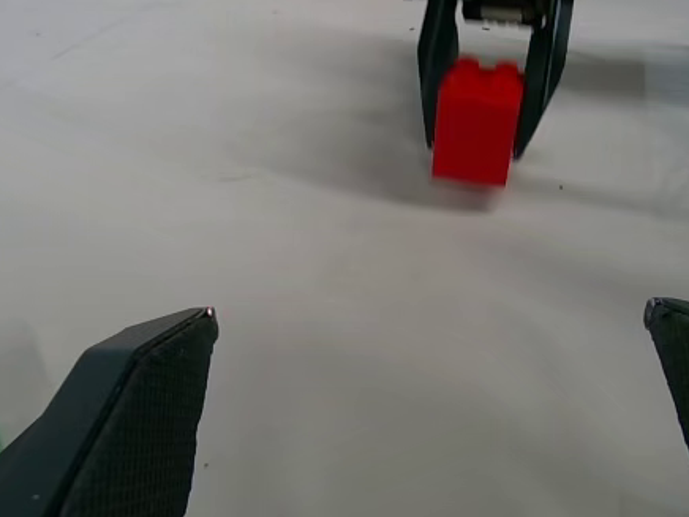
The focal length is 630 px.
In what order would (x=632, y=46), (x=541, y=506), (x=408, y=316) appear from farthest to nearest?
(x=632, y=46), (x=408, y=316), (x=541, y=506)

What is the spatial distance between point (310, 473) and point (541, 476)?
0.201ft

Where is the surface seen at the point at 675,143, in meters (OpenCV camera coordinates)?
(0.161, -0.056, 0.296)

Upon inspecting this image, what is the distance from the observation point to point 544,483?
0.16 meters

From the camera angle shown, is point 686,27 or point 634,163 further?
point 686,27

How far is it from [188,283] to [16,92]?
213 mm

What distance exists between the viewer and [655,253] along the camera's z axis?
0.763ft

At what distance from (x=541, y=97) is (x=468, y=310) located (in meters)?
0.10

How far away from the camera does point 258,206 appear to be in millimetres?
267

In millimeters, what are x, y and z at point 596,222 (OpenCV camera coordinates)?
(102, -15, 248)

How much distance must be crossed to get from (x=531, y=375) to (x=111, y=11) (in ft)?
1.38

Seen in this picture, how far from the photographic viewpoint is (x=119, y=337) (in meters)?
0.09

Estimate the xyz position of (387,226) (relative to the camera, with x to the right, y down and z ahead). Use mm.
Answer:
(18, -13, 251)

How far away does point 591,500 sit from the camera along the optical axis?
0.15 metres

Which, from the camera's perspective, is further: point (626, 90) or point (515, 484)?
point (626, 90)

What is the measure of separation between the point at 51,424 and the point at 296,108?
0.924ft

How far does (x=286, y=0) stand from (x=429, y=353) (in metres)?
0.36

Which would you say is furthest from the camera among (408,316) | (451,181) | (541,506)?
(451,181)

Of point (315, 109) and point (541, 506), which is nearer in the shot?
point (541, 506)

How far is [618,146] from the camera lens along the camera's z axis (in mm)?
293

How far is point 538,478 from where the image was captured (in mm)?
160

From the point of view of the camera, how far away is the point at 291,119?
322 mm

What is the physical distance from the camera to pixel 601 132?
305 mm
